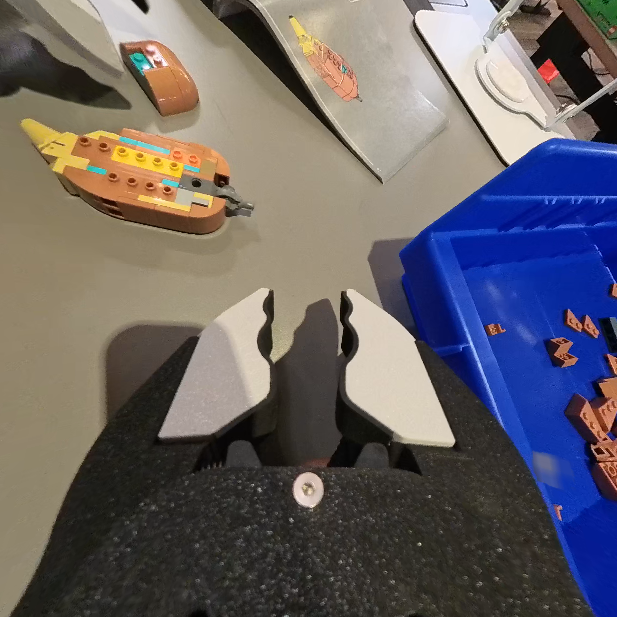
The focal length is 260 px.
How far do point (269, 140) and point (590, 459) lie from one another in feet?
1.091

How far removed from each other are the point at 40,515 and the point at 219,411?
0.336 feet

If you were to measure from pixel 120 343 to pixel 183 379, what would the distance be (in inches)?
2.86

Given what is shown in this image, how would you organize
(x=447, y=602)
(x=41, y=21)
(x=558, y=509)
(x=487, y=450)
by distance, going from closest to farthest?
(x=447, y=602) < (x=487, y=450) < (x=41, y=21) < (x=558, y=509)

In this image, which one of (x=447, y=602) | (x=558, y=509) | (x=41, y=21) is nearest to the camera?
(x=447, y=602)

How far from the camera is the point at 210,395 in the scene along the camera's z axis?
0.072 metres

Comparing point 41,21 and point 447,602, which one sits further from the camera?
point 41,21

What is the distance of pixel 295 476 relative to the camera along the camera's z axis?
5.2cm

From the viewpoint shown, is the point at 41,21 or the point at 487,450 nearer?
the point at 487,450

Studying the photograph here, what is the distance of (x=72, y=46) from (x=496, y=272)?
0.302 metres

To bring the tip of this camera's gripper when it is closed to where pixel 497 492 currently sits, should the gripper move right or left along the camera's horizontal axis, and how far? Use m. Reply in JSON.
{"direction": "right", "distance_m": 0.040}

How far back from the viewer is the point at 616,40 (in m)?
0.961

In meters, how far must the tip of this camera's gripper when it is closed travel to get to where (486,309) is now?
0.150

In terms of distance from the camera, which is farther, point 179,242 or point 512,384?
point 512,384

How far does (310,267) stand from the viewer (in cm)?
16.9

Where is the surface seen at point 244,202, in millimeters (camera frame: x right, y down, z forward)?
(-38, -62, 153)

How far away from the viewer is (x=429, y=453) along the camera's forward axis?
0.198 ft

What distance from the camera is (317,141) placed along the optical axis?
200 mm

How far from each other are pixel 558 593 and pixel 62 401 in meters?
0.163

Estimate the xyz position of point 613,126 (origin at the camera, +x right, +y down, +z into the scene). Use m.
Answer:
(1.313, -0.786, 1.115)

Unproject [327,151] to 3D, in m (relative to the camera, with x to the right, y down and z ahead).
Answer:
(0.015, -0.122, 0.201)

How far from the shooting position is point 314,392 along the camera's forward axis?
14.7 centimetres

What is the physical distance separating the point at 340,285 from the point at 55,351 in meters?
0.150

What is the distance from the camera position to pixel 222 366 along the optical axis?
3.20 inches

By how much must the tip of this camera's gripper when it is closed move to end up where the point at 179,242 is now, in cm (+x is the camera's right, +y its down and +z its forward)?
(-7.3, -2.9, 0.2)

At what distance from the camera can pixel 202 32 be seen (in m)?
0.194

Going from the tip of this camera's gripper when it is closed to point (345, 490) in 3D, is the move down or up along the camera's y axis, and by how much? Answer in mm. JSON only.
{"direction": "down", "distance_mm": 43}
